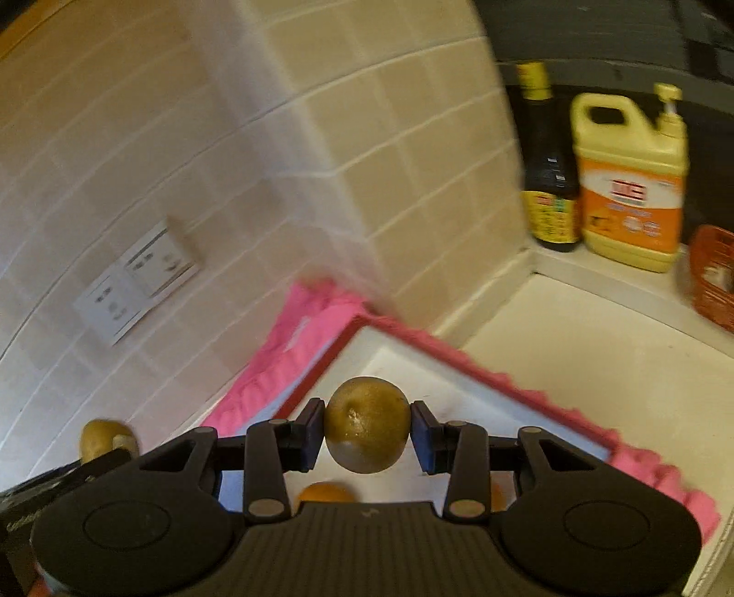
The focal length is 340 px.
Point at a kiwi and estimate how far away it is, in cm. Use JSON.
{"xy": [368, 413], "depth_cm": 12.0}
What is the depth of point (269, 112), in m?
0.282
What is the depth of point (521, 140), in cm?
38.8
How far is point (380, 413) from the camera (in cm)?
12.0
